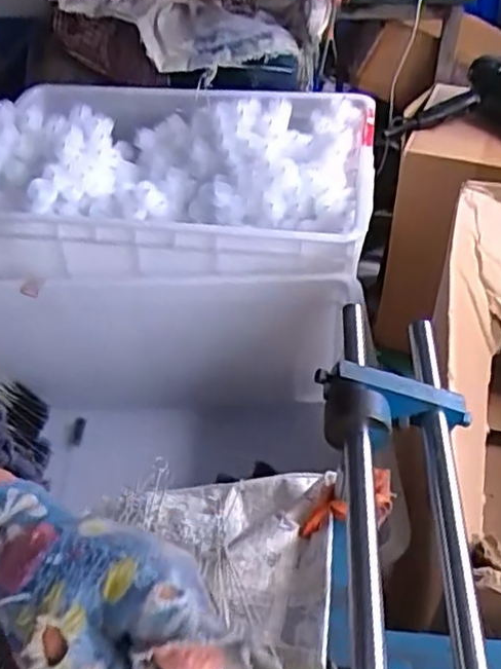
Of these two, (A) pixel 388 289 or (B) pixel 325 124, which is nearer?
(B) pixel 325 124

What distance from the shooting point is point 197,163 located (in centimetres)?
105.1

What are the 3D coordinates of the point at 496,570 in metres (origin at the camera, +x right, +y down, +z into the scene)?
(0.171, 0.165, 0.501)

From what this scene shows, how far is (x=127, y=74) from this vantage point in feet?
4.400

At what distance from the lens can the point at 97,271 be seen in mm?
966

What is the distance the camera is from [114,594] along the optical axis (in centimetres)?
25.1

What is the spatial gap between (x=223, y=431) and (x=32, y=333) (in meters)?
0.320

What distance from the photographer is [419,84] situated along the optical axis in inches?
57.35

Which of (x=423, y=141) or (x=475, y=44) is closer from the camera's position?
(x=423, y=141)

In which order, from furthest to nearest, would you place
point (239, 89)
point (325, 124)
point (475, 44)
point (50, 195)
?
point (475, 44) > point (239, 89) > point (325, 124) > point (50, 195)

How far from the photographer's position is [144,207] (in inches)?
39.80

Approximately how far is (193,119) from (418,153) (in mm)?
400

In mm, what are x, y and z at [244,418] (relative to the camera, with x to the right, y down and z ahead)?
(-9, 126, 1051)

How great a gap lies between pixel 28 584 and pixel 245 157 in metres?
0.844

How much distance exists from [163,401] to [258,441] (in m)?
0.155

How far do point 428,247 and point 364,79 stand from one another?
0.396 m

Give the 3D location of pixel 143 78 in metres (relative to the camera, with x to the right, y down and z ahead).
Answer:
(-0.202, -0.480, 1.310)

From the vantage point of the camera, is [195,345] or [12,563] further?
[195,345]

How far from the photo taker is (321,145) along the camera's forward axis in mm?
1050

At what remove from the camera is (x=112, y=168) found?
1.061m

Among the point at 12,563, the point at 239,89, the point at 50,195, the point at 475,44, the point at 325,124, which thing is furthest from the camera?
the point at 475,44

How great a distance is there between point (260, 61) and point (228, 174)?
0.339 m

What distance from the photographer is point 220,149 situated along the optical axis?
3.464 ft
